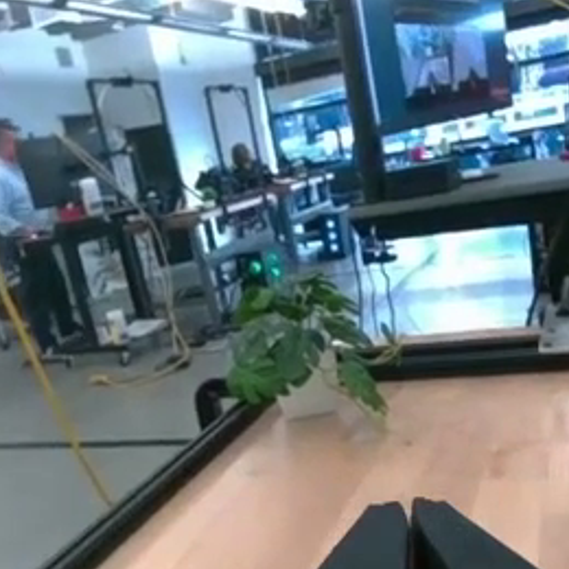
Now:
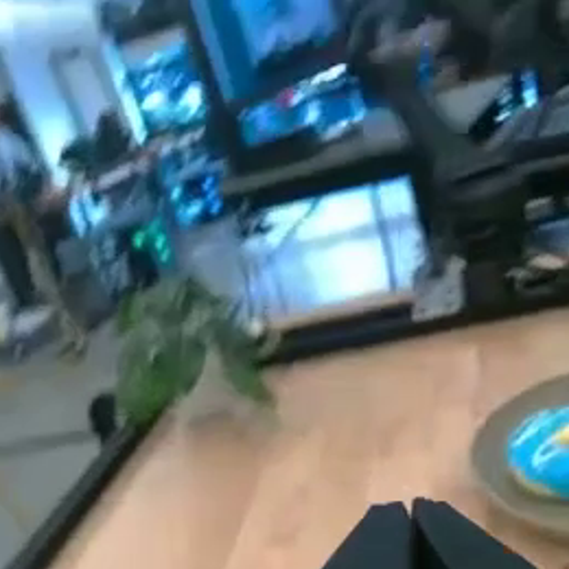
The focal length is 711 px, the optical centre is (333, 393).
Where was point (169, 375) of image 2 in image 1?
[283, 368]
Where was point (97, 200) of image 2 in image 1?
[223, 226]
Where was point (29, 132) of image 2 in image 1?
[172, 156]
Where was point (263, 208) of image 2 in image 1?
[389, 240]
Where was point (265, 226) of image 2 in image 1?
[390, 255]
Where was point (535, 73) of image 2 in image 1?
moved
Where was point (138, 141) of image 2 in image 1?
[271, 174]
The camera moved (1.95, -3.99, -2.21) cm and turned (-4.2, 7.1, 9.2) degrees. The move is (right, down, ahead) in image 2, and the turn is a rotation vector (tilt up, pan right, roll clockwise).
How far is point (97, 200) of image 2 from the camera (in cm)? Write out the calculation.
Same point in image 1: (223, 226)
Lens distortion: small
Corrected for the turn = (223, 226) rotated by (4.2, -7.1, -9.2) degrees = (96, 192)
Shift in y = 192 - 200 = -8 px, too small to triangulate
Depth: about 391.4 cm
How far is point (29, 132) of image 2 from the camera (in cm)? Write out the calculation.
Same point in image 1: (172, 156)
Lens distortion: small
Corrected for the turn = (172, 156) rotated by (4.2, -7.1, -9.2) degrees = (27, 124)
Shift in y = 124 - 132 = -8 px, too small to triangulate
Depth: about 380.2 cm
